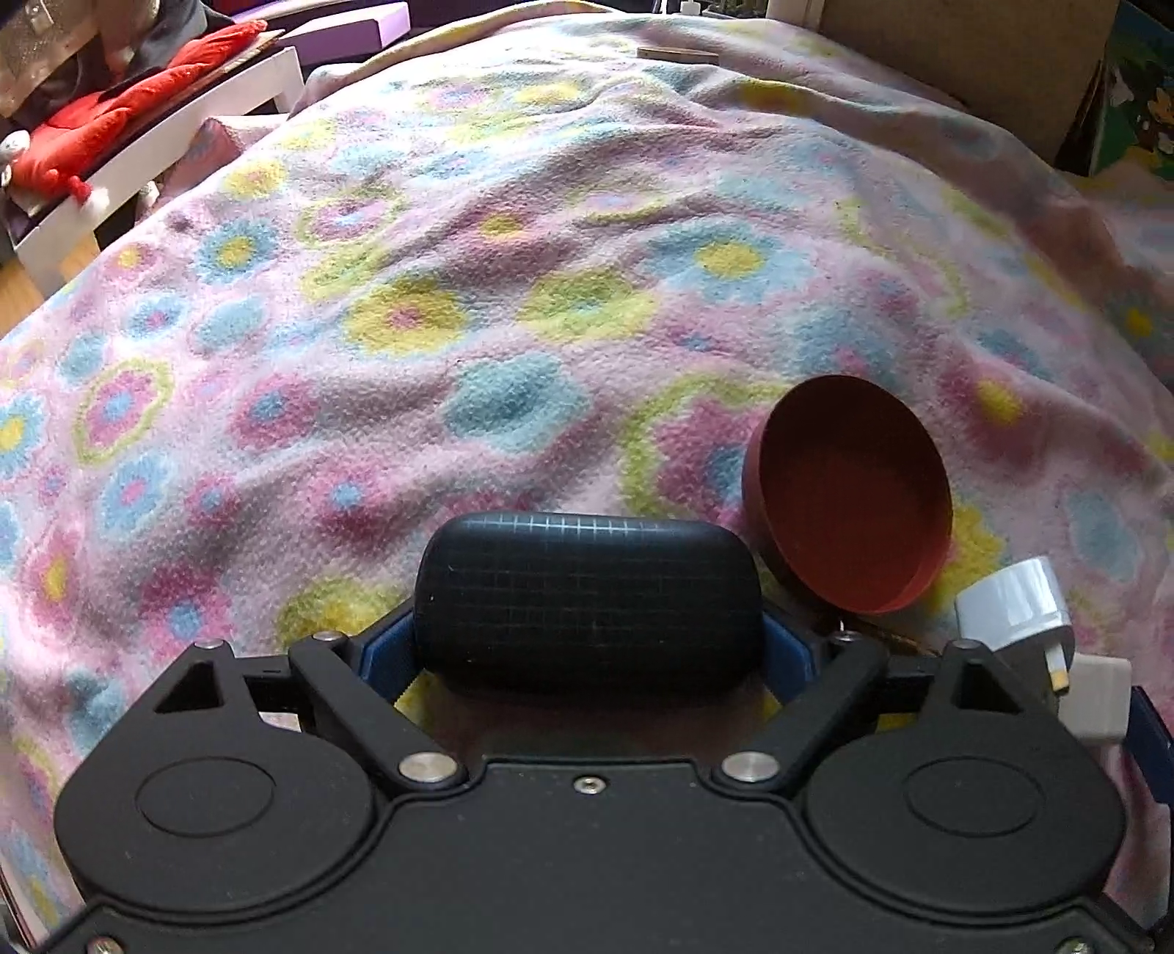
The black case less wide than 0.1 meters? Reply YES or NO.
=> YES
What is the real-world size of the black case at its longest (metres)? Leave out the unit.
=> 0.080
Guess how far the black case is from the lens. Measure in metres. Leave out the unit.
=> 0.120
